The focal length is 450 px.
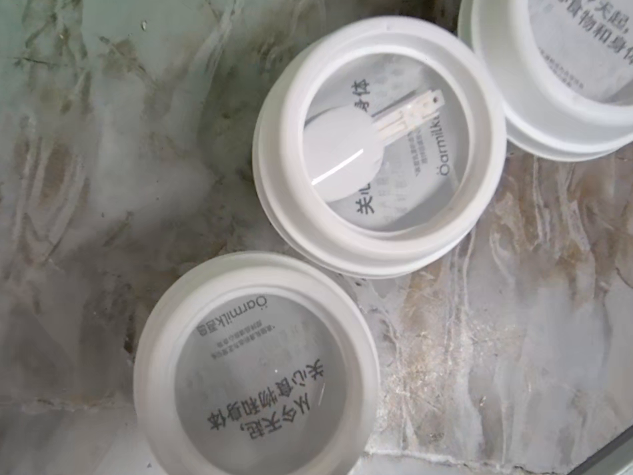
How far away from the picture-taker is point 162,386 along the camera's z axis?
0.111 meters

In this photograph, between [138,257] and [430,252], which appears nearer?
[430,252]

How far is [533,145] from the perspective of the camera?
15.6 centimetres

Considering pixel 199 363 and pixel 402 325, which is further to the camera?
pixel 402 325

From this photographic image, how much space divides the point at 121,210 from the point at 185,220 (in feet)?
0.091

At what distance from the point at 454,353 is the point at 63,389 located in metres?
0.172

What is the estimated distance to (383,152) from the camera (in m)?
0.132

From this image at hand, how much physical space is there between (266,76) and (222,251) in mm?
75

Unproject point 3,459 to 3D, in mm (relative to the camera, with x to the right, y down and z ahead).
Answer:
(-131, 87, 163)

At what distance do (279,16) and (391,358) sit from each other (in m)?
0.151

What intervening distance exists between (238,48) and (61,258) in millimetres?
115

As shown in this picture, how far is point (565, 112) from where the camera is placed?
14.4cm

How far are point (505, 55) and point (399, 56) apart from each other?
3.2cm

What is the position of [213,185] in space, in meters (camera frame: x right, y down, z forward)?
(-0.046, -0.021, 0.193)

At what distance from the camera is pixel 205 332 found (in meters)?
0.115

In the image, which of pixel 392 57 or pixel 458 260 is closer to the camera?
pixel 392 57

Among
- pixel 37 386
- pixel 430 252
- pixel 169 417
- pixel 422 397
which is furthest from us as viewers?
pixel 422 397

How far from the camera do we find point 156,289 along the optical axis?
0.184 metres

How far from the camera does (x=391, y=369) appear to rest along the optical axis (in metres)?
0.205

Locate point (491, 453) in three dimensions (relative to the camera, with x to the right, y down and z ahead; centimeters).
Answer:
(7.6, 9.2, 21.3)

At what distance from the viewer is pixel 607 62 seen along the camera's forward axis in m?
0.156

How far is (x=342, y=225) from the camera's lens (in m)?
0.124

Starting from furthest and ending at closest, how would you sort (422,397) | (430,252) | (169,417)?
(422,397) → (430,252) → (169,417)
